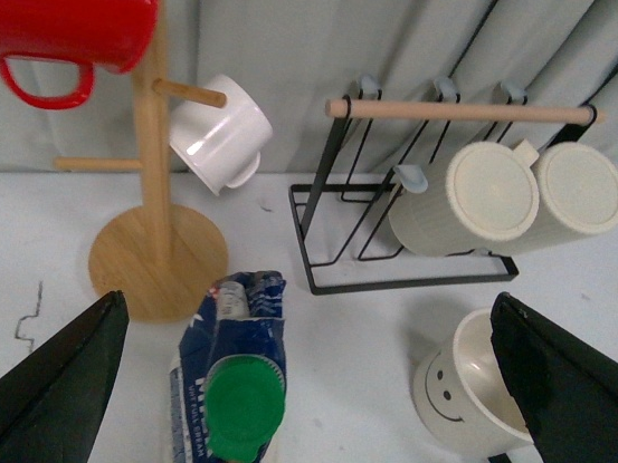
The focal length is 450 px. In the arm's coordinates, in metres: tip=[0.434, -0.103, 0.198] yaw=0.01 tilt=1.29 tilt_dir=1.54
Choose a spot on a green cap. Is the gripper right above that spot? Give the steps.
Green cap: at (244, 385)
Spot straight below the gripper: (248, 416)
Offset right in the picture ≈ -0.002 m
Offset up in the picture ≈ 0.009 m
Picture right, in the arm's axes = (cos(yaw), sin(yaw)) = (cos(0.01), sin(0.01)) = (1.000, 0.010)
Picture up, in the arm's axes = (-sin(yaw), cos(yaw)) = (-0.010, 1.000)
Move = offset right × picture right + offset up × picture up = -0.002 × (1.000, 0.010) + 0.009 × (-0.010, 1.000) = (-0.002, 0.009) m
Target = tip + move = (0.434, -0.103) + (-0.002, 0.009) = (0.432, -0.094) m
Distance to move = √((-0.002)² + 0.009²) = 0.009 m
Lined up (within 0.02 m)? 0.009 < 0.02, so yes
